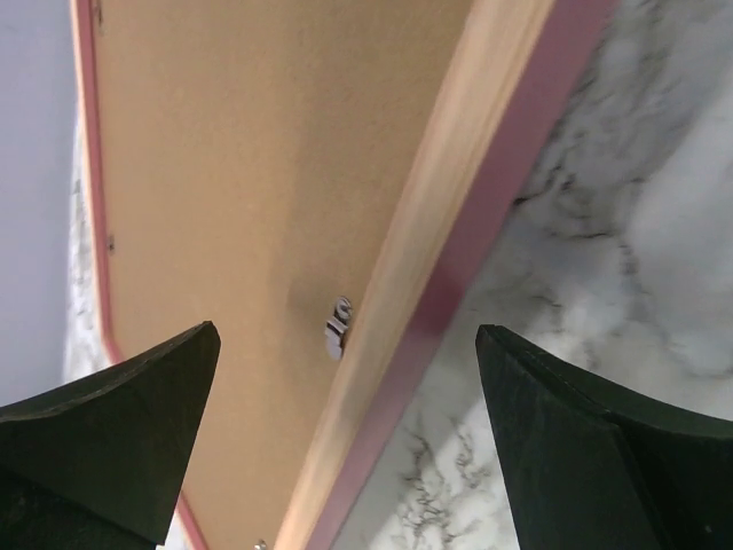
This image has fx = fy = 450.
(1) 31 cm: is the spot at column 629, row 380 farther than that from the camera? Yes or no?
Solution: No
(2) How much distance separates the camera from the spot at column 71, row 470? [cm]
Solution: 7.5 cm
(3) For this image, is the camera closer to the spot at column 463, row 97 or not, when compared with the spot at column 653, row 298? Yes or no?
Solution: Yes
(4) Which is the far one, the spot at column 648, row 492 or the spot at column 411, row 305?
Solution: The spot at column 411, row 305
